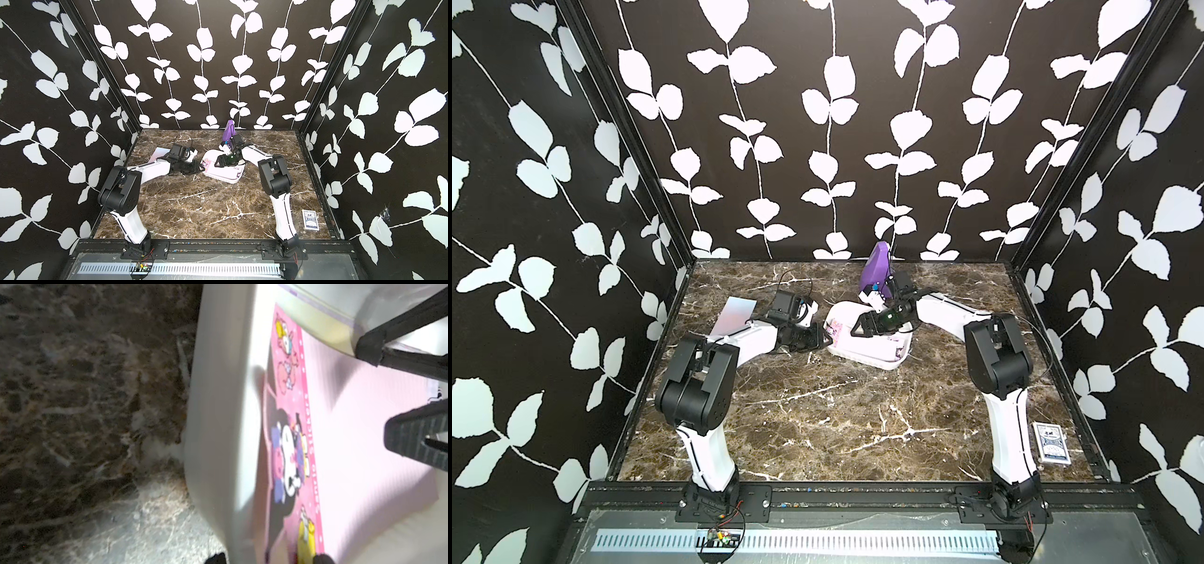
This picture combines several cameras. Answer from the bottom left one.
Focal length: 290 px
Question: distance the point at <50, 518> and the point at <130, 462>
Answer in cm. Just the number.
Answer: 3.1

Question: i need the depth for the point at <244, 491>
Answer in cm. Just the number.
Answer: 7.2

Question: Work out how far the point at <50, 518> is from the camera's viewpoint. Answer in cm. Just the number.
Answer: 11.3

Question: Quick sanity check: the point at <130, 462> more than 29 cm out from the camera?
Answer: Nope.

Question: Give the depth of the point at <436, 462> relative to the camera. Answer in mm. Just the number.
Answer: 108

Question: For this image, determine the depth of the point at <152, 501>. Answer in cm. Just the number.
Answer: 13.0

